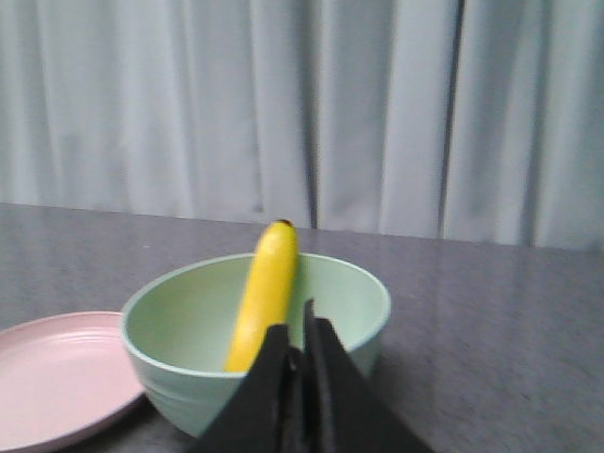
Estimate the distance that separates the point at 7,332 and the banana at 262,293. Report lengths in inches. -> 10.6 in
What is the distance between the camera and the point at 313,388 (inches)? -> 3.6 in
Between the point at 362,451 and the point at 182,392, what's the distance (inches)? -> 10.9 in
Roughly how far is the point at 409,94 from the point at 313,388 in the actual scene (inches)? -> 27.4 in
From the camera's point of view, which is nearer: the point at 409,94 or the banana at 262,293? -> The banana at 262,293
Can you estimate how far the point at 164,86 is from the point at 158,268 (inches)? -> 12.7 in
Can you tell how far the point at 164,86 is from the camera (inches)? -> 34.3 in
Estimate the camera's range to the point at 182,392. Report lengths in inches. -> 12.8 in
